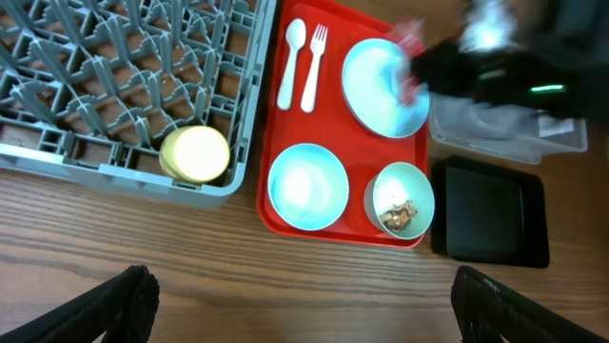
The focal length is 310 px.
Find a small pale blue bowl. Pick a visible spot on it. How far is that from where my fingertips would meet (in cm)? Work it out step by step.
Where the fingertips would meet: pixel (302, 281), depth ≈ 9.5 cm
Small pale blue bowl: pixel (307, 184), depth ≈ 46.7 cm
Forward = object depth - fingertip depth = 46.7 - 9.5 = 37.2 cm
Right of the fingertips ≈ 0.5 cm
Down from the fingertips ≈ -1.6 cm
Total distance = √(forward² + right² + down²) = √(37.2² + 0.5² + (-1.6)²) = 37.2 cm
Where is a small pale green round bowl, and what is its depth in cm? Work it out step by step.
Pixel: (401, 184)
Opposite edges: (375, 176), (427, 228)
Apparent size = √((427 - 375)² + (228 - 176)²) = 74 px
Physical size ≈ 11.5 cm
Distance from the camera = focal length · physical size / apparent size = 310 · 11.5 / 74 = 48.2 cm
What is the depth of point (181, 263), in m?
0.39
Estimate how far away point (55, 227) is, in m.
0.35
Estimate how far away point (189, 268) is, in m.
0.39
